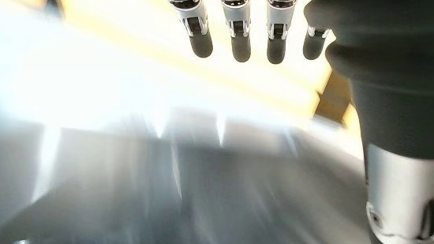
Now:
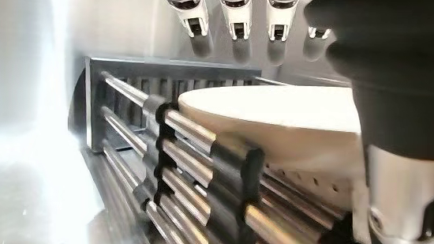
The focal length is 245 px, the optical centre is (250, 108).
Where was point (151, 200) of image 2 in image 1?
out of view
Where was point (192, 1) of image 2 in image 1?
on the gripper
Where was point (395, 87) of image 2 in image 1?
on the gripper
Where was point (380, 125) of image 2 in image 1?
on the gripper
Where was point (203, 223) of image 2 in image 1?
out of view
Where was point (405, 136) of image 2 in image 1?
on the gripper
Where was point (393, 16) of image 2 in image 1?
on the gripper
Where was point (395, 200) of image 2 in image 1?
on the gripper
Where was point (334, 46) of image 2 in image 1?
on the gripper
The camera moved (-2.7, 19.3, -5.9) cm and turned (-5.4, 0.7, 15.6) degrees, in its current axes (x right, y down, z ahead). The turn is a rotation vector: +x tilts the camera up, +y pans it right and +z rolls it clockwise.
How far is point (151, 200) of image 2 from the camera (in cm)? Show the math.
In image 1: out of view, so can't triangulate
Depth ≈ 17.7 cm
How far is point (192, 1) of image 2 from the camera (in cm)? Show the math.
In image 1: it moves with the camera, so can't triangulate
Depth ≈ 12.6 cm
